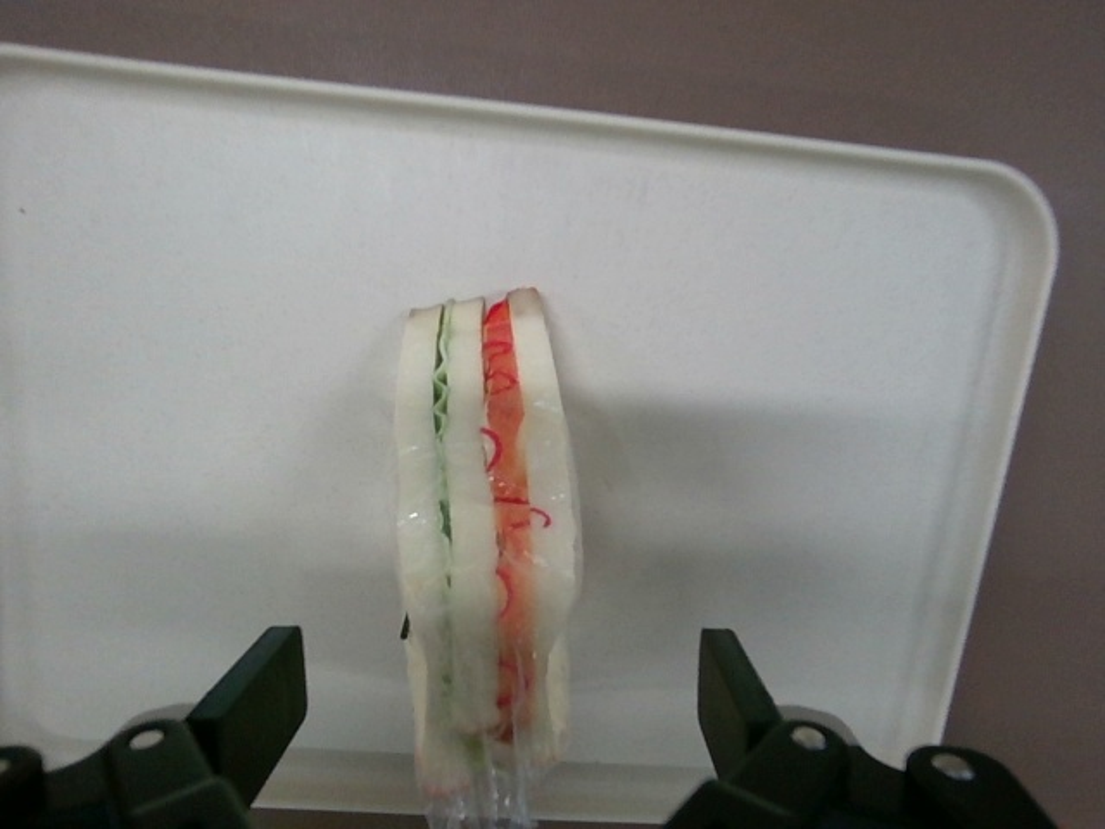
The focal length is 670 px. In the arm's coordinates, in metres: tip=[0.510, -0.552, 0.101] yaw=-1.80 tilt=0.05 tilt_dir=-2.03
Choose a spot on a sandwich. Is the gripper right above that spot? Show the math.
Sandwich: pixel (486, 553)
Going straight down, the gripper lands at: (508, 609)
Gap right in the image ≈ -0.005 m
Gap up in the image ≈ 0.014 m
Image right, in the arm's axes = (cos(yaw), sin(yaw)) = (cos(-1.80), sin(-1.80)) = (-0.227, -0.974)
Image up, in the arm's axes = (-sin(yaw), cos(yaw)) = (0.974, -0.227)
Move = gap right · image right + gap up · image up = -0.005 · (-0.227, -0.974) + 0.014 · (0.974, -0.227) = (0.015, 0.002) m
Goal = tip + move = (0.510, -0.552) + (0.015, 0.002) = (0.525, -0.550) m
Length of the move = √(0.015² + 0.002²) = 0.015 m
Lined up (within 0.02 m)? 0.015 < 0.02, so yes
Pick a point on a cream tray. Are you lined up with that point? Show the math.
Cream tray: pixel (209, 346)
Going straight down, the gripper lands at: (508, 609)
Gap right in the image ≈ -0.104 m
Gap up in the image ≈ 0.067 m
Image right, in the arm's axes = (cos(yaw), sin(yaw)) = (cos(-1.80), sin(-1.80)) = (-0.227, -0.974)
Image up, in the arm's axes = (-sin(yaw), cos(yaw)) = (0.974, -0.227)
Move = gap right · image right + gap up · image up = -0.104 · (-0.227, -0.974) + 0.067 · (0.974, -0.227) = (0.089, 0.086) m
Goal = tip + move = (0.510, -0.552) + (0.089, 0.086) = (0.599, -0.466) m
Length of the move = √(0.089² + 0.086²) = 0.124 m
Lined up (within 0.02 m)? 0.124 ≥ 0.02, so no
